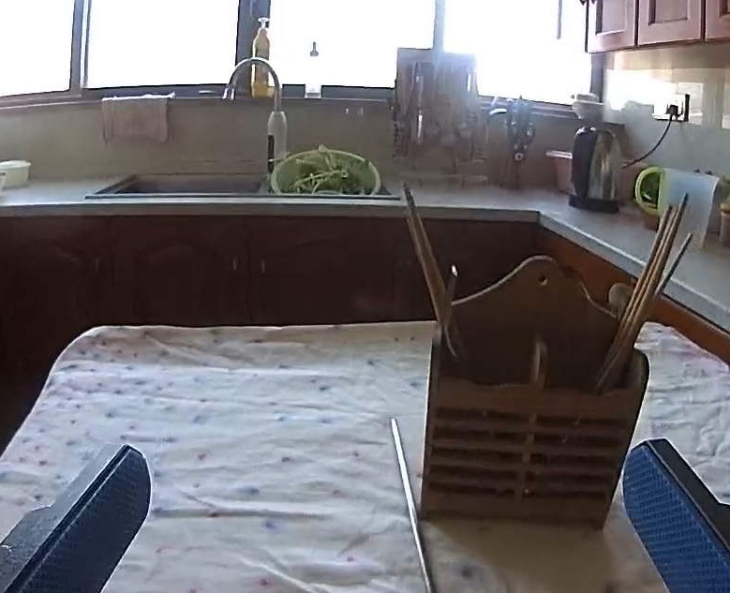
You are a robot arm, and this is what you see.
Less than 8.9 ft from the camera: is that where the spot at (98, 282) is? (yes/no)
yes
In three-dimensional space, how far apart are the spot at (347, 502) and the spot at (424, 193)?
4.1 ft
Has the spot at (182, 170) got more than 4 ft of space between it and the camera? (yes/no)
yes
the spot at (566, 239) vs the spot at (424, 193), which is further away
the spot at (424, 193)
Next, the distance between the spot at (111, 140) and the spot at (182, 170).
0.9 ft
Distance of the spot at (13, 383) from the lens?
4.6 ft
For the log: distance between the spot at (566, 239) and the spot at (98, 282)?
3.7 ft
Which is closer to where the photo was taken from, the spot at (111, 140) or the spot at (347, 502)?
the spot at (347, 502)
